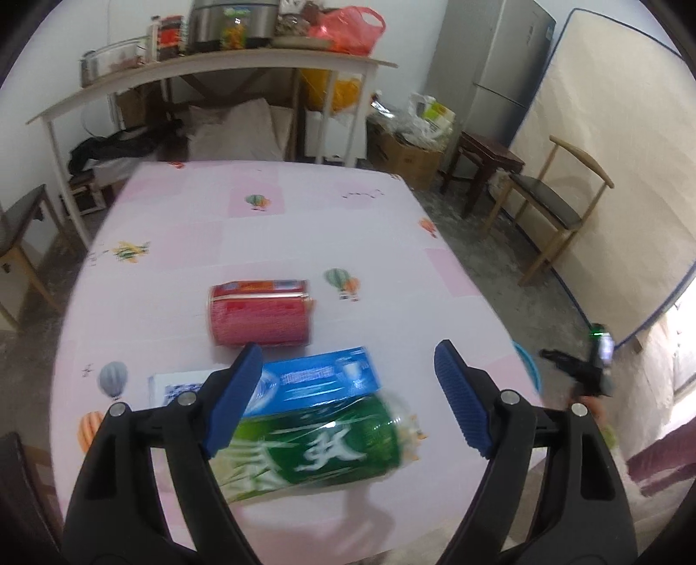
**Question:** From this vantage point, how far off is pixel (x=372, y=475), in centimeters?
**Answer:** 15 centimeters.

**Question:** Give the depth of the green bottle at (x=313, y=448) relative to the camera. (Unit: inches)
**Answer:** 6 inches.

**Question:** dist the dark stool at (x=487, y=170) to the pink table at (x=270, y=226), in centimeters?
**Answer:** 126 centimeters.

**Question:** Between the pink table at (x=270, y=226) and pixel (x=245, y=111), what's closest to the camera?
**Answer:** The pink table at (x=270, y=226).

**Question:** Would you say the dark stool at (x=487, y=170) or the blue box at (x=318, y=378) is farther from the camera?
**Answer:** The dark stool.

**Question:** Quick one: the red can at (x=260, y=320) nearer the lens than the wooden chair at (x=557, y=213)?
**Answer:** Yes.

